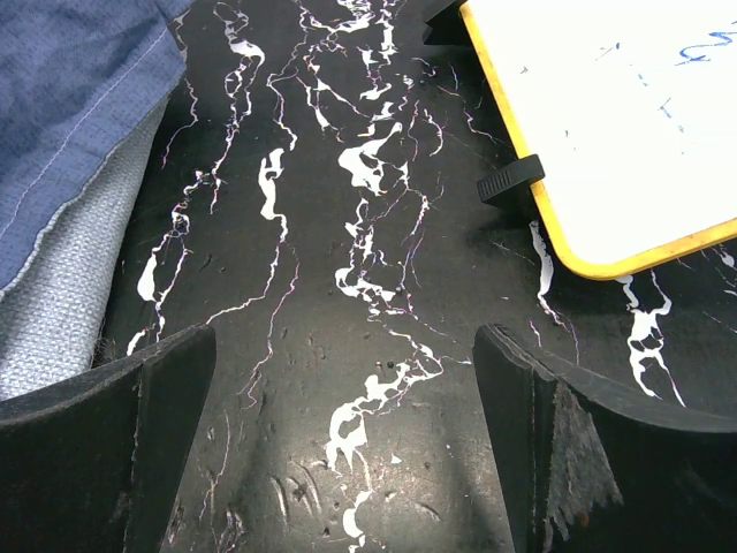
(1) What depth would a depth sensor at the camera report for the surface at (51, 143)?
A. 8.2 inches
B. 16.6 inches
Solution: A.
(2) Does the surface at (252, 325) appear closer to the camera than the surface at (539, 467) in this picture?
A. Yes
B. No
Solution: B.
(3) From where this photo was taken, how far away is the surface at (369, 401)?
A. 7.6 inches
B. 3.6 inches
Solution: A.
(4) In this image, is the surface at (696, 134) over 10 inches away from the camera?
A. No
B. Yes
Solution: A.
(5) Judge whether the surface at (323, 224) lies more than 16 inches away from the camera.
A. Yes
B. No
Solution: B.
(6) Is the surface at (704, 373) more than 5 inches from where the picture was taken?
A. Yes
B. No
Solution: A.
